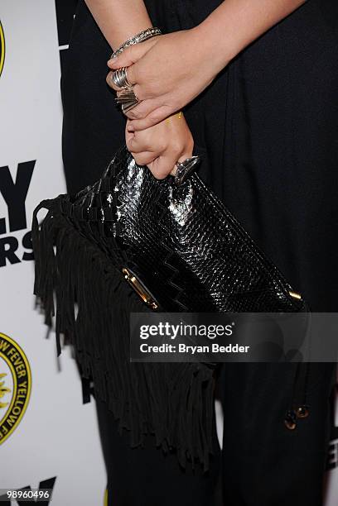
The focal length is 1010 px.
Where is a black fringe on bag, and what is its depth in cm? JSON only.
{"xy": [108, 343], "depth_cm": 123.5}
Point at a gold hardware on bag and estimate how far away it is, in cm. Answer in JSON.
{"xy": [140, 288], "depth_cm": 118.0}
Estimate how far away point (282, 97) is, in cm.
113.8
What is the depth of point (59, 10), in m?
1.451
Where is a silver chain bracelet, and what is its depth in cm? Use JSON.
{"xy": [137, 40], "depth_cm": 113.7}
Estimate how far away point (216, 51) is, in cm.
110.7
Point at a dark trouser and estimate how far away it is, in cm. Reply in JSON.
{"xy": [243, 452], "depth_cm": 134.3}
